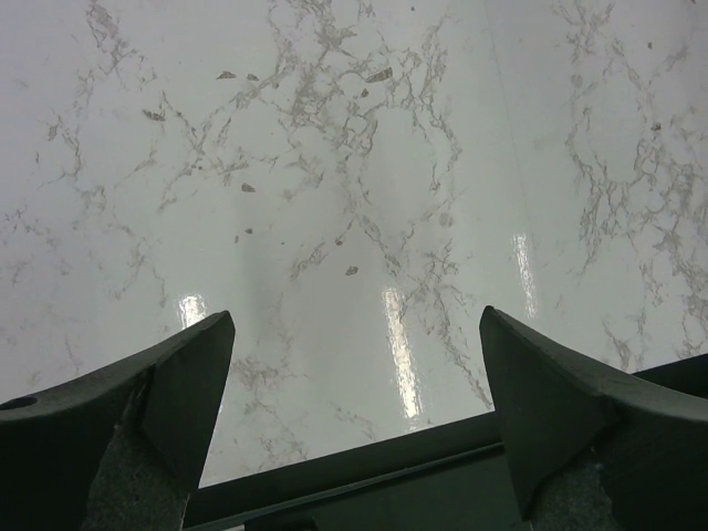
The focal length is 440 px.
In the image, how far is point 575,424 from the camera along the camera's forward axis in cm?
8.4

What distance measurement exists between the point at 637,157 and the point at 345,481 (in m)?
0.40

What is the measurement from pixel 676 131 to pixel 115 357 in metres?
0.55

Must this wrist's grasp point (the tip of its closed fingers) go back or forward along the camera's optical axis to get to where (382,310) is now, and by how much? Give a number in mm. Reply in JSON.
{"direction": "forward", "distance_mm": 206}

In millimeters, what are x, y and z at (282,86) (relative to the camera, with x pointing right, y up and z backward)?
(-63, 146, -350)

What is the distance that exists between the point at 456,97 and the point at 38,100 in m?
0.33

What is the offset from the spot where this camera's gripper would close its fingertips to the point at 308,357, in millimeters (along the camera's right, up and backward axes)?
(-39, -53, -191)

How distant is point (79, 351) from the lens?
30.7cm

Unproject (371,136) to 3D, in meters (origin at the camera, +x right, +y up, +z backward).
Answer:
(0.009, 0.109, -0.362)

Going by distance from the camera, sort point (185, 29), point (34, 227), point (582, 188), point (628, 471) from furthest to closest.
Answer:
point (582, 188) → point (185, 29) → point (34, 227) → point (628, 471)

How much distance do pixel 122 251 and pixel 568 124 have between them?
399 millimetres

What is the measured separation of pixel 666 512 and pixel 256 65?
1.209 ft

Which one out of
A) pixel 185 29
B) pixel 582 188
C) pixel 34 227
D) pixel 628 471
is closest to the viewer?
pixel 628 471

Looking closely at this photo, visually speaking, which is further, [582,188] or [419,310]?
[582,188]

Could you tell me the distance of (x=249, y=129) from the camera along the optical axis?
34.2 cm

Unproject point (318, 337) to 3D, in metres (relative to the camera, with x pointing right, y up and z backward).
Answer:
(-0.033, -0.056, -0.343)

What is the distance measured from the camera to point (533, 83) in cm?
39.8

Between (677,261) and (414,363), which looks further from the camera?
(677,261)

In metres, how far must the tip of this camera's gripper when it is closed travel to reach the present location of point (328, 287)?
0.20

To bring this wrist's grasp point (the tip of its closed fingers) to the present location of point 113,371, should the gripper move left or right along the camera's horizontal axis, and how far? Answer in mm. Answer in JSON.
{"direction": "left", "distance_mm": 52}

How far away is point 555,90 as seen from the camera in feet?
1.32

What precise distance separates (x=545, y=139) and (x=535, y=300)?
0.15m

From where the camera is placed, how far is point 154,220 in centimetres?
32.3

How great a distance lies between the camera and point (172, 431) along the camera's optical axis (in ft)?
0.33

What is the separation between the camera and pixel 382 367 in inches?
13.85

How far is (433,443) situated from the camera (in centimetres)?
35.9

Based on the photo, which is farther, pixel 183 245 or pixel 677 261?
pixel 677 261
